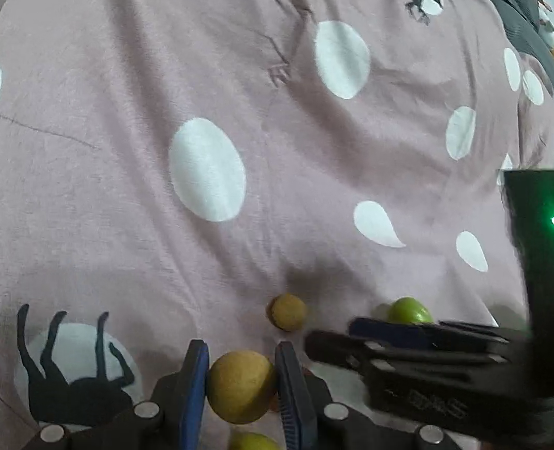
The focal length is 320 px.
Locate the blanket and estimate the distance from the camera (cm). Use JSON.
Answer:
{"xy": [150, 88], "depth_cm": 18.8}

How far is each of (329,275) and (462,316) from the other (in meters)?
0.15

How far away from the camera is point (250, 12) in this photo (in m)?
0.21

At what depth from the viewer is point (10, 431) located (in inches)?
3.43

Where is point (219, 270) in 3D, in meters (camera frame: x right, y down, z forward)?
(-0.039, 0.031, 0.214)

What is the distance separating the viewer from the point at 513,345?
127 millimetres

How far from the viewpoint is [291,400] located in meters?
0.08

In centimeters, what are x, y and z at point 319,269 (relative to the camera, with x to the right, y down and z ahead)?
(3.4, 3.5, 24.8)

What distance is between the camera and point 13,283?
0.373 feet

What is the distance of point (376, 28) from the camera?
24.7cm

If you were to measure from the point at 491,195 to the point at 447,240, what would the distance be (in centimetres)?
15.3

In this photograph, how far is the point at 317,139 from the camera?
0.922 ft

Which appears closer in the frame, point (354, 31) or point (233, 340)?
point (233, 340)

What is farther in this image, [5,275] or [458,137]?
[458,137]

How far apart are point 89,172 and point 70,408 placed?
0.424ft

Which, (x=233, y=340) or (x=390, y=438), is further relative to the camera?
(x=233, y=340)

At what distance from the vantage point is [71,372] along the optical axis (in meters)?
0.12

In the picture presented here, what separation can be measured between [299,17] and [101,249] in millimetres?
230
